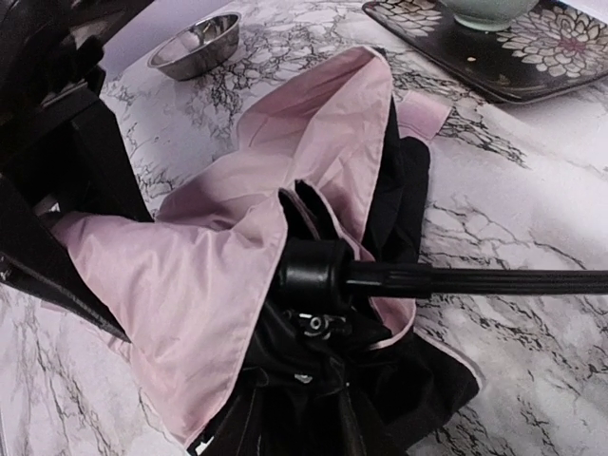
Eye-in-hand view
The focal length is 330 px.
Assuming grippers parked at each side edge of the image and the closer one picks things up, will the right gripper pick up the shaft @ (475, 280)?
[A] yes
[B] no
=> A
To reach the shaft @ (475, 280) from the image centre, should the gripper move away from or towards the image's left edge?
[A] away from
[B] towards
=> A
